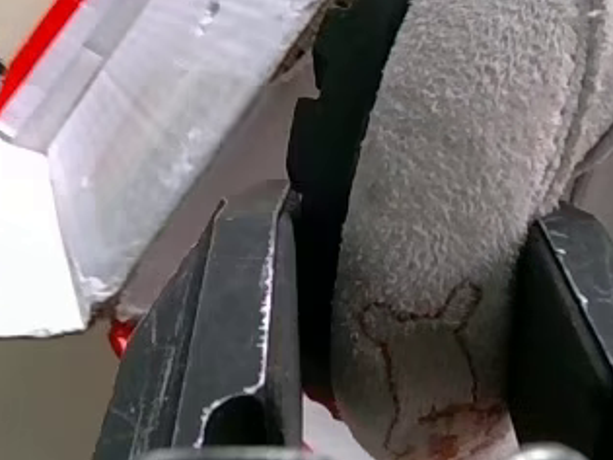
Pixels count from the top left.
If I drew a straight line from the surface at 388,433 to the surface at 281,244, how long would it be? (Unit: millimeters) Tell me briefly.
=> Close to 26 mm.
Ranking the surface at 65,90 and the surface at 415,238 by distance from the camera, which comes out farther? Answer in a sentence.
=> The surface at 65,90 is deeper.
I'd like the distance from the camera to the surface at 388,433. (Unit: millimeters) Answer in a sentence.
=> That's 87 mm.
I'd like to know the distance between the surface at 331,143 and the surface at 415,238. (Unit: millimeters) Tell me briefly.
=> Best guess: 14 mm.
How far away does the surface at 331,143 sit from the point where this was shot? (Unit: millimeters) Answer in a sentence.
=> I'd estimate 82 mm.
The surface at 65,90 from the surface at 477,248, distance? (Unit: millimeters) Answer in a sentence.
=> It's about 204 mm.
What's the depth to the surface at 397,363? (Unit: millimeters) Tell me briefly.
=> Depth: 83 mm.
